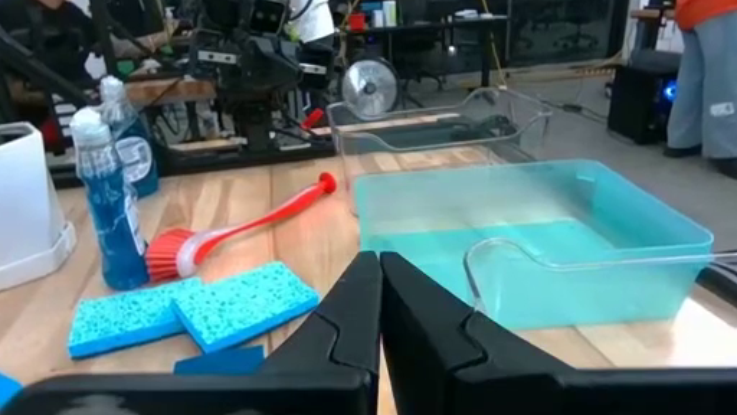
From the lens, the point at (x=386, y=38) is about 14 feet away.
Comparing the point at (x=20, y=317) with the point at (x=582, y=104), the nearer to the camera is the point at (x=20, y=317).
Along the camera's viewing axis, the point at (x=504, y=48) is 16 feet out.
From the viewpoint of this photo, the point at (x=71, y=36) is 6 feet away.
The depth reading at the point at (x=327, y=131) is 3 feet.
